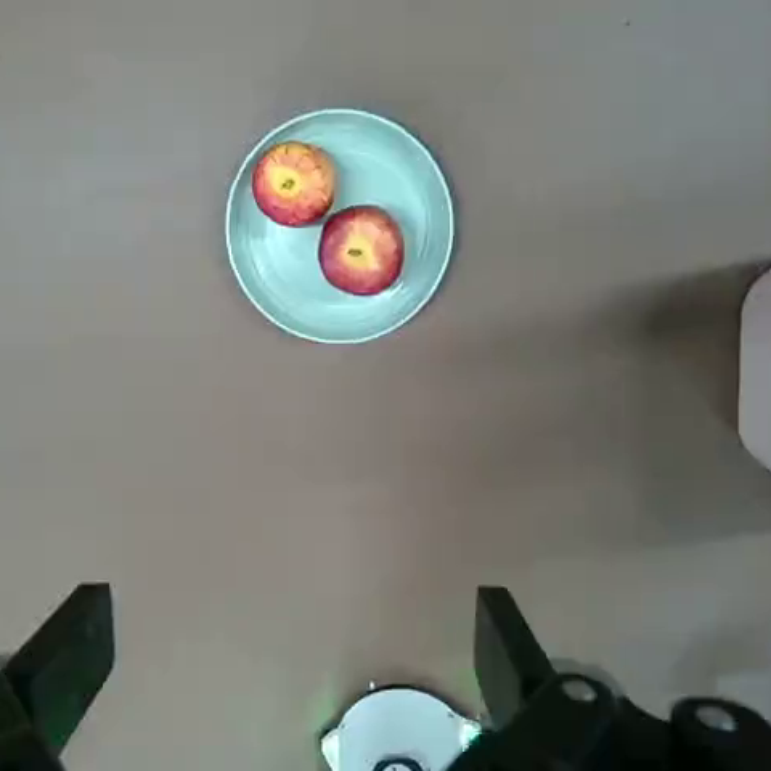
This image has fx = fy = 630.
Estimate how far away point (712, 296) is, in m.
0.56
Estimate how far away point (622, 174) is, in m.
0.54
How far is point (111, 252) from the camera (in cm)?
58.7
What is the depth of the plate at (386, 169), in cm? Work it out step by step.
Physical size ≈ 19.9 cm
Edges: (339, 110), (339, 342)
Apparent size = 342 - 110 = 232 px
Depth = focal length × physical size / apparent size = 630 × 19.9 / 232 = 54.0 cm
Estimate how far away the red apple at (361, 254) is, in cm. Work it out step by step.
Physical size ≈ 7.1 cm
Edges: (361, 206), (361, 294)
Apparent size = 294 - 206 = 88 px
Depth = focal length × physical size / apparent size = 630 × 7.1 / 88 = 50.8 cm
